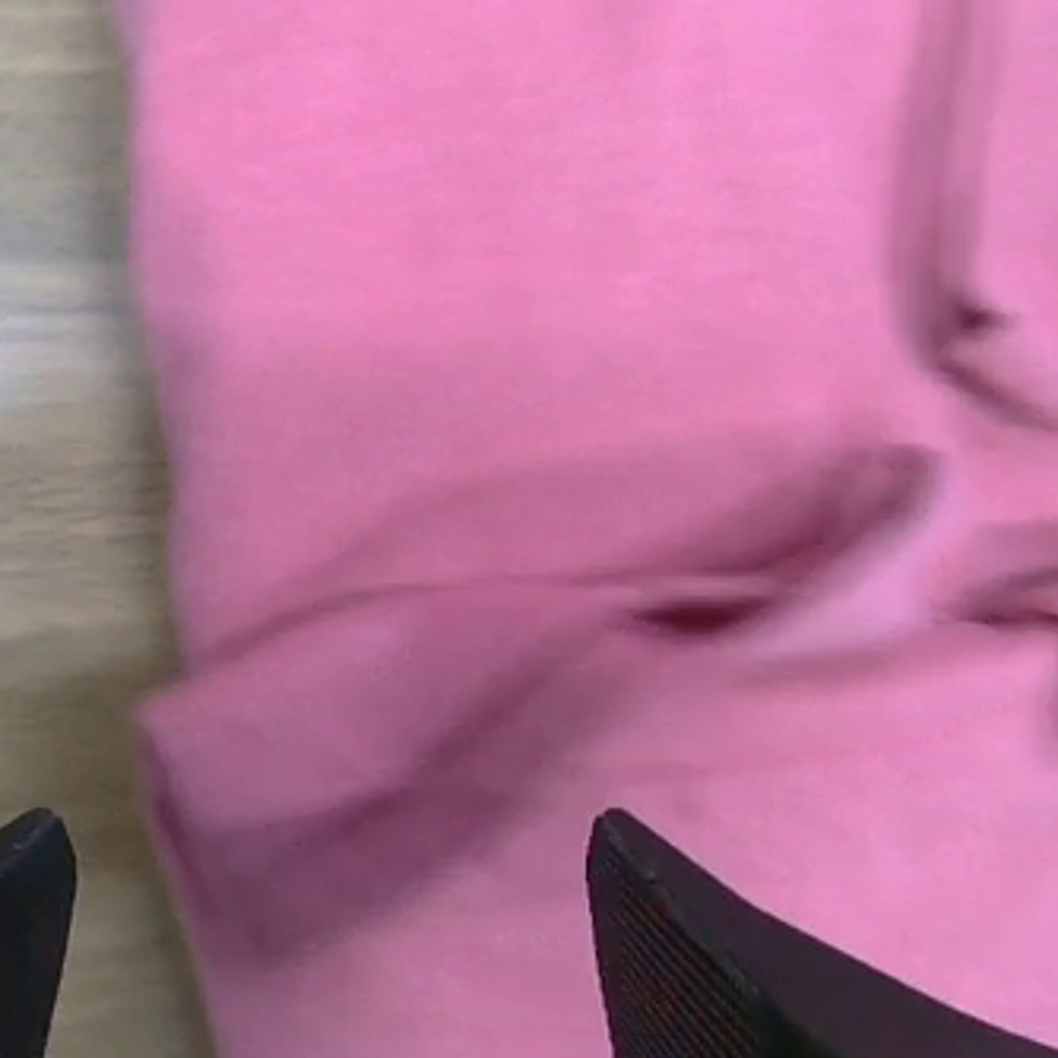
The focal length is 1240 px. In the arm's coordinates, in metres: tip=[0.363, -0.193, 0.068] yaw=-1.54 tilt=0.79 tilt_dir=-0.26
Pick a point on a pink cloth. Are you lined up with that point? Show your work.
Pink cloth: pixel (764, 369)
Going straight down, the gripper lands at: (272, 790)
Error right in the image ≈ 0.081 m
Error up in the image ≈ 0.062 m
Image right, in the arm's axes = (cos(yaw), sin(yaw)) = (cos(-1.54), sin(-1.54)) = (0.031, -1.000)
Image up, in the arm's axes = (-sin(yaw), cos(yaw)) = (1.000, 0.031)
Move = error right * image right + error up * image up = 0.081 * (0.031, -1.000) + 0.062 * (1.000, 0.031) = (0.065, -0.079) m
New position = tip + move = (0.363, -0.193) + (0.065, -0.079) = (0.428, -0.272) m
Length of the move = sqrt(0.065^2 + (-0.079)^2) = 0.102 m
Lined up (within 0.02 m)? 0.102 >= 0.02, so no
